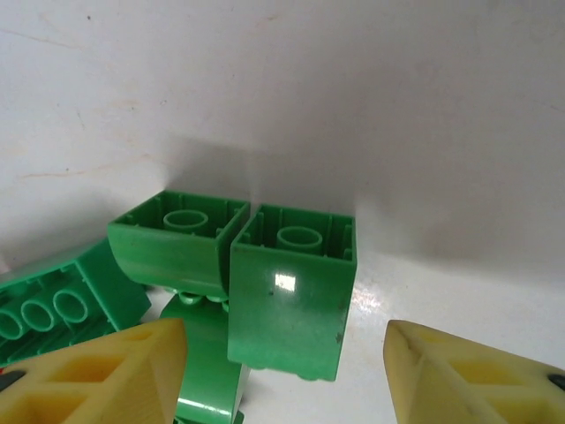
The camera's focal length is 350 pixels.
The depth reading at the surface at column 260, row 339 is 9.5 centimeters.
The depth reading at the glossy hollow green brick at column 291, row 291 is 8.8 centimeters.
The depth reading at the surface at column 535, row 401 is 5.8 centimeters.
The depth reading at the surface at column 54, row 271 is 11.9 centimeters.
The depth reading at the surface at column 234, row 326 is 9.5 centimeters.
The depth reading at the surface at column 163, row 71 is 10.6 centimeters.
